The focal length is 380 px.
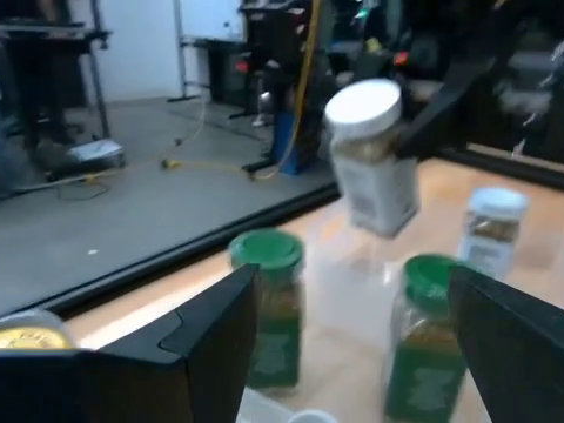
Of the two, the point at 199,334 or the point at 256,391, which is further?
the point at 256,391

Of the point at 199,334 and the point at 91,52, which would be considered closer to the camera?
the point at 199,334

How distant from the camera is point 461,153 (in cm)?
75.9

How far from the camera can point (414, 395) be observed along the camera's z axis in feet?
0.71

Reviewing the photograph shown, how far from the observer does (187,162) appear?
11.414 feet

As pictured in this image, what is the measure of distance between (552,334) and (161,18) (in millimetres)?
5428

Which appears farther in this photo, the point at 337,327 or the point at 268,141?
the point at 268,141

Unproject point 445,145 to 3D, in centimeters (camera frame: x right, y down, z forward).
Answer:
(11.5, -4.6, 25.9)

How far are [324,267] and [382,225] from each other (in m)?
0.13

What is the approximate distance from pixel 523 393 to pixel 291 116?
2.98 m

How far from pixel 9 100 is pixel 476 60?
361.1cm

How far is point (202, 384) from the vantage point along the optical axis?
67mm

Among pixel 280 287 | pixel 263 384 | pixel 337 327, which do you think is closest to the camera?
pixel 280 287

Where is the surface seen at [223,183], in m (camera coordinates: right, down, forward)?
(-0.455, -0.218, 3.070)

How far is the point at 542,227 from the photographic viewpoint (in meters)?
0.50

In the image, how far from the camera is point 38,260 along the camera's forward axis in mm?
2093

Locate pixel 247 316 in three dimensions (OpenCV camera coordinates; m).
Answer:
(-0.008, 0.025, 0.090)

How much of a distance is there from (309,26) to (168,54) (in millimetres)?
3115

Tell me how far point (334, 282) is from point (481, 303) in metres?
0.30

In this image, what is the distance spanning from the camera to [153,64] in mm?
4864

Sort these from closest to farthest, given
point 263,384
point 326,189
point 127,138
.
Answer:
point 263,384 < point 326,189 < point 127,138

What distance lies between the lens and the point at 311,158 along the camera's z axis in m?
3.31

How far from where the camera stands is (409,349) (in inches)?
8.07
